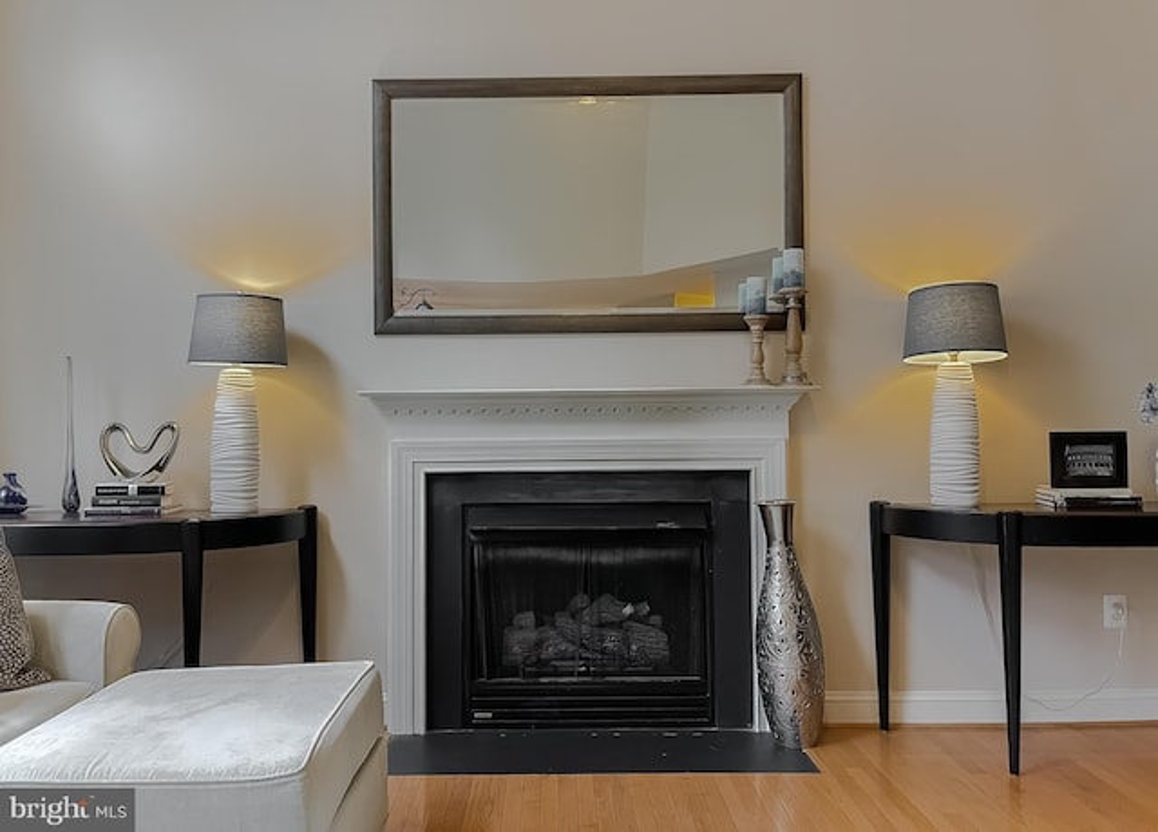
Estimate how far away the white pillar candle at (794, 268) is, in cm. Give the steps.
Edge pixels: (793, 247), (793, 288)
Actual size ≈ 13.3 cm
Size in the image = 288 - 247 = 41 px
Focal length ≈ 900 px
Depth = focal length × actual size / size in the image = 900 × 13.3 / 41 = 292.0 cm
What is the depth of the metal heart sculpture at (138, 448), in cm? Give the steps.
Edge pixels: (98, 444), (178, 444)
Actual size ≈ 26.1 cm
Size in the image = 178 - 98 = 80 px
Depth = focal length × actual size / size in the image = 900 × 26.1 / 80 = 293.6 cm
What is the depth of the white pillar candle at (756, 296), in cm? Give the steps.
Edge pixels: (755, 276), (755, 315)
Actual size ≈ 13.0 cm
Size in the image = 315 - 276 = 39 px
Depth = focal length × actual size / size in the image = 900 × 13.0 / 39 = 300.0 cm
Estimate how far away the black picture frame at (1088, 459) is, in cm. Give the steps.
Edge pixels: (1048, 459), (1128, 459)
Actual size ≈ 25.0 cm
Size in the image = 1128 - 1048 = 80 px
Depth = focal length × actual size / size in the image = 900 × 25.0 / 80 = 281.2 cm
